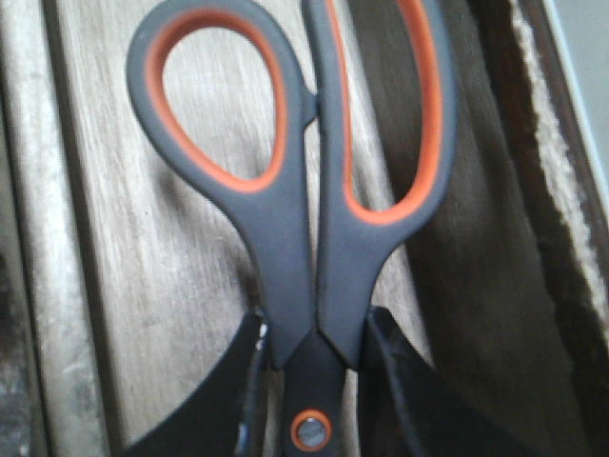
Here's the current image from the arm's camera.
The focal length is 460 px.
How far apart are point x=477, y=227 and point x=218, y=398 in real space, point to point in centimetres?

8.2 cm.

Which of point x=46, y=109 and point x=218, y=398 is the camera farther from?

Point x=46, y=109.

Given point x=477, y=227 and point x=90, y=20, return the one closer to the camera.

Point x=477, y=227.

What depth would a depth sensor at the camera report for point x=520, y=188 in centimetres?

11.0 cm.

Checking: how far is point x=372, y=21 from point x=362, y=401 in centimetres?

15.1 cm.

